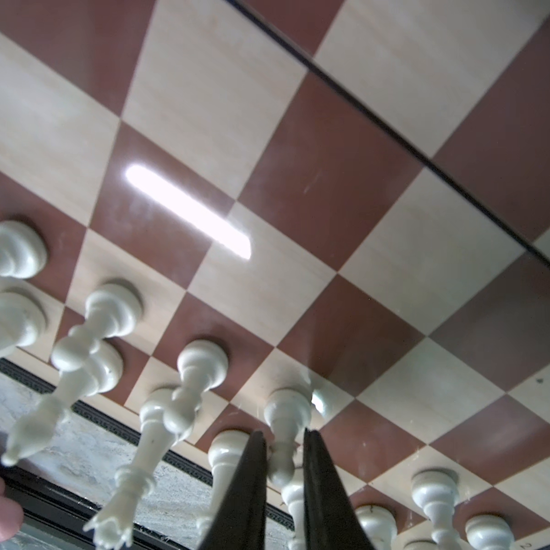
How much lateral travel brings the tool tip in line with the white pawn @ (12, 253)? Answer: left 7.3 cm
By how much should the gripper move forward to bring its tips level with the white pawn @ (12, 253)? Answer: 1.7 cm
